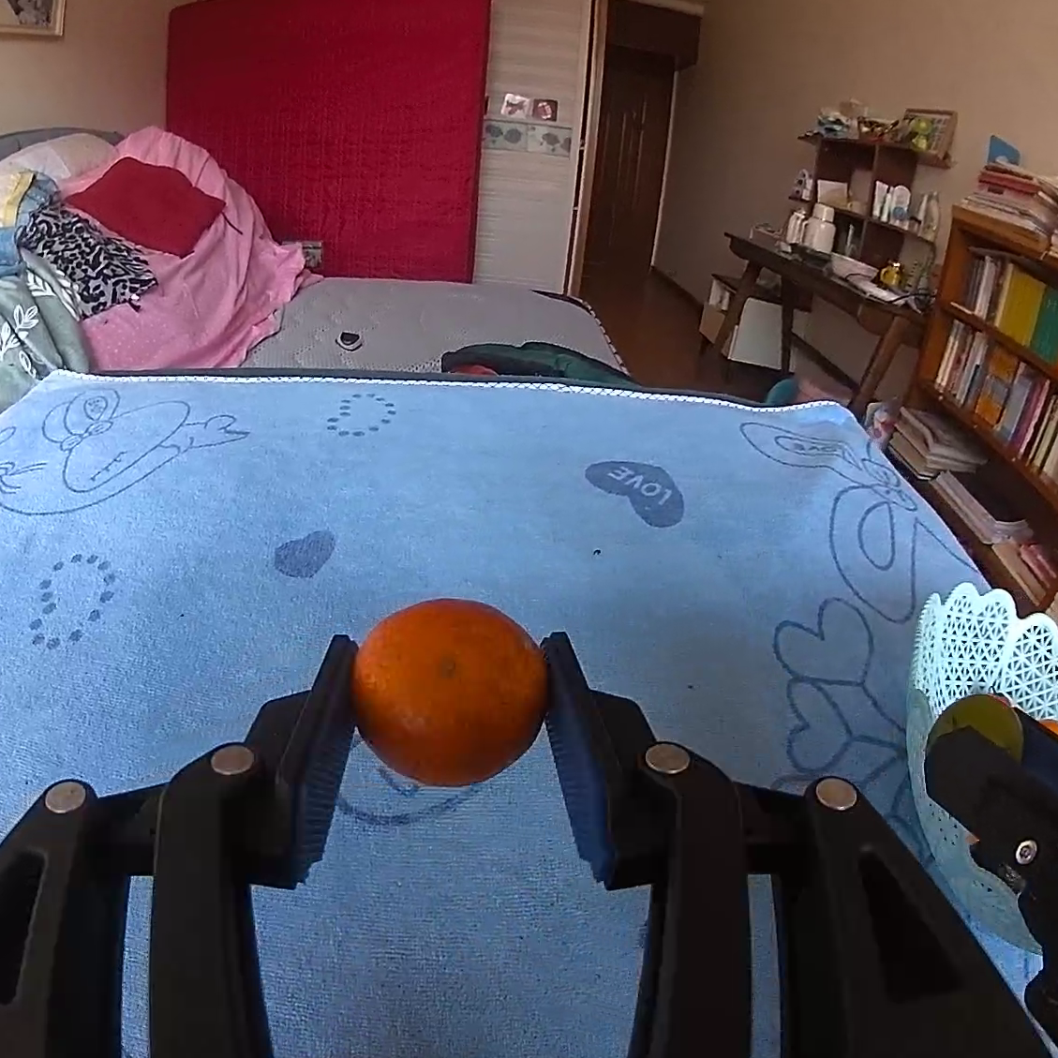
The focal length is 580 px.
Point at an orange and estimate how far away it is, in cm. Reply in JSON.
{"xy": [447, 677], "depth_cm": 10.0}
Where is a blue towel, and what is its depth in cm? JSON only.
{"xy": [140, 562], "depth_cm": 27.9}
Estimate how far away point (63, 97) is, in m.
1.605
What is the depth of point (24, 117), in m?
1.427
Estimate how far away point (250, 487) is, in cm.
34.3
